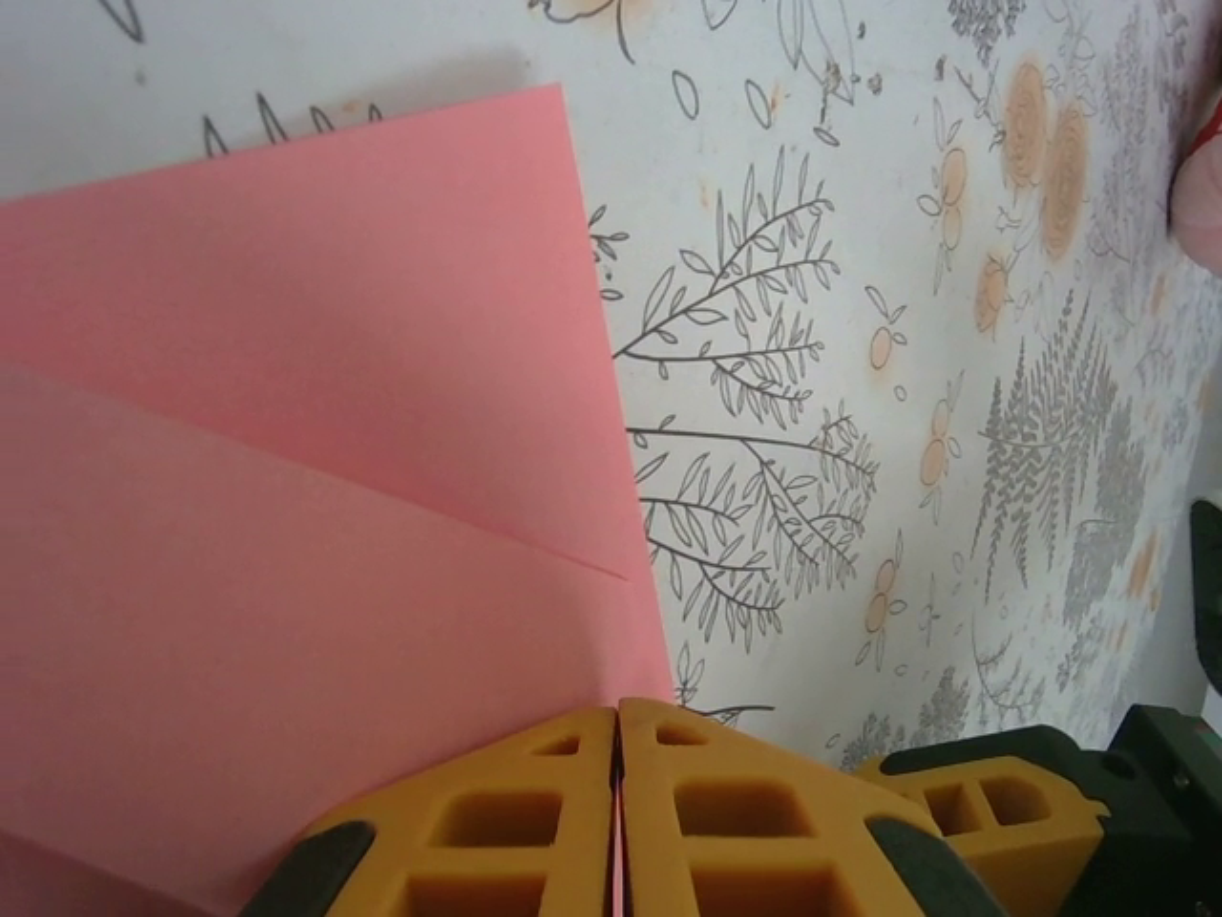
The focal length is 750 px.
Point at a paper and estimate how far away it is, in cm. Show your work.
Pixel: (325, 549)
Opposite edges: (225, 162), (343, 797)
Span in the image = sqrt((343 - 225)^2 + (797 - 162)^2) = 646 px
Real span: about 5.5 cm
Depth = focal length * real span / span in the image = 750 * 5.5 / 646 = 6.4 cm
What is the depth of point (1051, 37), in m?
0.177
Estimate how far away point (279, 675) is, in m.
0.064
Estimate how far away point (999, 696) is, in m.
0.254
